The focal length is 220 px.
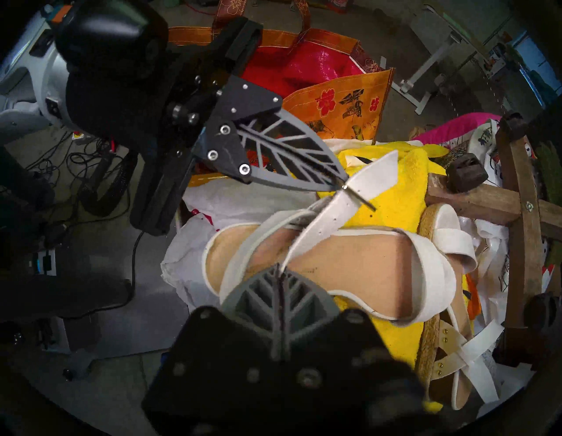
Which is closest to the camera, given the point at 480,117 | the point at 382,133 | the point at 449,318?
the point at 449,318

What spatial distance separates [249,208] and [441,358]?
27.4 cm

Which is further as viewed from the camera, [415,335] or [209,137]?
[415,335]

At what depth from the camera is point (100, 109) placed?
0.091 meters

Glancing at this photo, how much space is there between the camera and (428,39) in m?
2.147

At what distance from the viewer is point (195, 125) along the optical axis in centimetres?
10.5

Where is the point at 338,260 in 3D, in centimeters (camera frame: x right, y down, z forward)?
(5.2, 4.2, 18.0)

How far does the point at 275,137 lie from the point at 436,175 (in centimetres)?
26.5

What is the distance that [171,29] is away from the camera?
25.5cm

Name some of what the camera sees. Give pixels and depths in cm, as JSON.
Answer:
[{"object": "twin sandal", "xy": [450, 365], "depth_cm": 17.7}, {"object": "thin white ankle strap", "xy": [323, 219], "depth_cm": 13.0}]

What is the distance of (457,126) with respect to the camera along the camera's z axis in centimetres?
60.6

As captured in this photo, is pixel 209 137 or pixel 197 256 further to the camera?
pixel 197 256

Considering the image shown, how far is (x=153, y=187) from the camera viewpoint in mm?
108

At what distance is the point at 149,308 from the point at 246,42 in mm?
1030

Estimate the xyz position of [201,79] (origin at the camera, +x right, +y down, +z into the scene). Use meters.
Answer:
(-0.040, -0.069, 0.104)

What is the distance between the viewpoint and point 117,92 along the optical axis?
8.1 cm

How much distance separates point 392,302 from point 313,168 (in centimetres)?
13.9

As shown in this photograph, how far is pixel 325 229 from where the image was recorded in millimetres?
136
